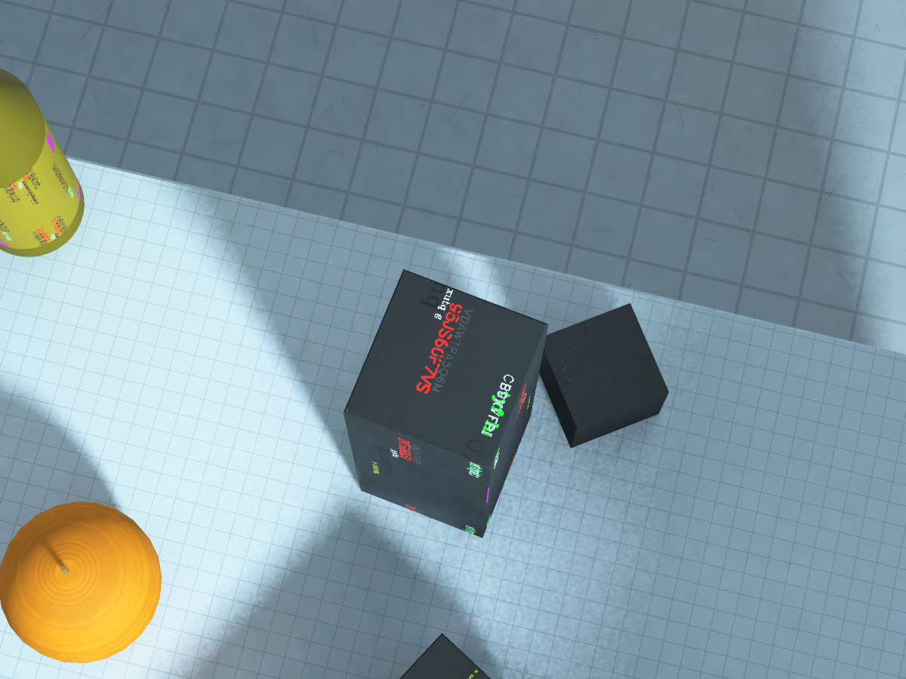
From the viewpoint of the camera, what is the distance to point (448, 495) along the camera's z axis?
0.963m

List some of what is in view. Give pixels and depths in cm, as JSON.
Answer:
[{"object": "cube", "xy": [602, 376], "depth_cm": 101.7}]

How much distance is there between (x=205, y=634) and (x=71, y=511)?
103 mm

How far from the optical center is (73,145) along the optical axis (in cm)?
181.4

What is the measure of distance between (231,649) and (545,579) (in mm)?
169

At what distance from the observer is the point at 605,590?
1.041 meters

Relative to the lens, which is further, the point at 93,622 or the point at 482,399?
the point at 93,622

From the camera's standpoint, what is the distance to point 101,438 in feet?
3.479

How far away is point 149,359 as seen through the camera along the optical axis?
107.2cm

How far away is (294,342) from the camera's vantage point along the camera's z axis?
1075 mm

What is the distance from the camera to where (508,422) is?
0.868 m

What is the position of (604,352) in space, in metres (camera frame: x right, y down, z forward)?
(0.078, 0.007, 1.021)

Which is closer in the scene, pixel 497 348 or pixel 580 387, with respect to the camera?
pixel 497 348

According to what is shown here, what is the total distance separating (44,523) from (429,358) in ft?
0.775

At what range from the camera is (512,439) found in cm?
95.5

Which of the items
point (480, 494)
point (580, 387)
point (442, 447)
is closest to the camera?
point (442, 447)

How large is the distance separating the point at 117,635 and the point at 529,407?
23.6 centimetres

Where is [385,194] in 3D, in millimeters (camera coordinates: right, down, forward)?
(-62, -133, 1803)
